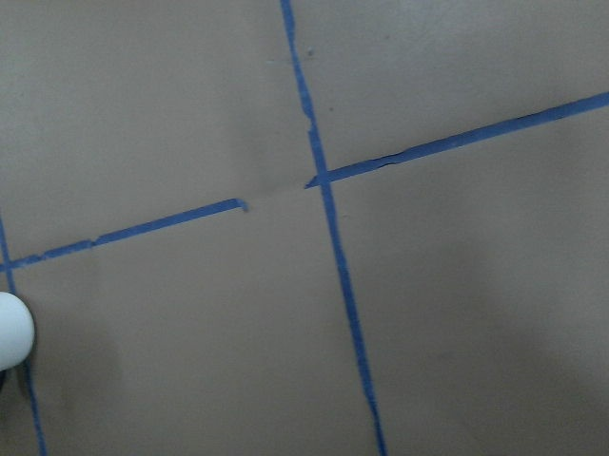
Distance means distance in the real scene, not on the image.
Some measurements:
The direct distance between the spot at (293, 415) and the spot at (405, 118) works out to 28.7 centimeters.
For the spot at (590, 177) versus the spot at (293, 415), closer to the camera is the spot at (590, 177).
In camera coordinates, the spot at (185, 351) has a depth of 44.5 centimeters.
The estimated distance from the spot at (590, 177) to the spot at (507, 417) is 20.0 centimeters.
